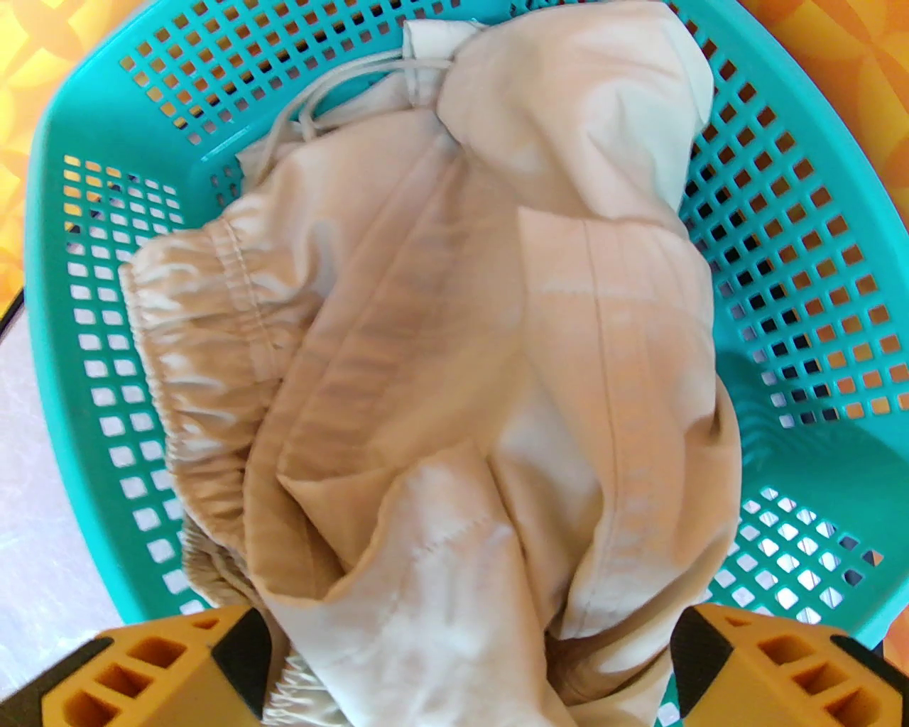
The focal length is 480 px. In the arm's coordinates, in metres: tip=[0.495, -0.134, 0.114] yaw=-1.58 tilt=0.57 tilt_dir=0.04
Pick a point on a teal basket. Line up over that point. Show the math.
Teal basket: pixel (793, 221)
Where the gripper would land: (468, 624)
Offset right in the picture ≈ 0.118 m
Offset up in the picture ≈ 0.111 m
Picture right, in the arm's axes = (cos(yaw), sin(yaw)) = (cos(-1.58), sin(-1.58)) = (-0.009, -1.000)
Picture up, in the arm's axes = (-sin(yaw), cos(yaw)) = (1.000, -0.009)
Move = offset right × picture right + offset up × picture up = 0.118 × (-0.009, -1.000) + 0.111 × (1.000, -0.009) = (0.110, -0.119) m
Target = tip + move = (0.495, -0.134) + (0.110, -0.119) = (0.605, -0.253) m
Distance to move = √(0.110² + (-0.119)²) = 0.162 m
Lined up to begin with (within 0.02 m)? 0.162 ≥ 0.02, so no
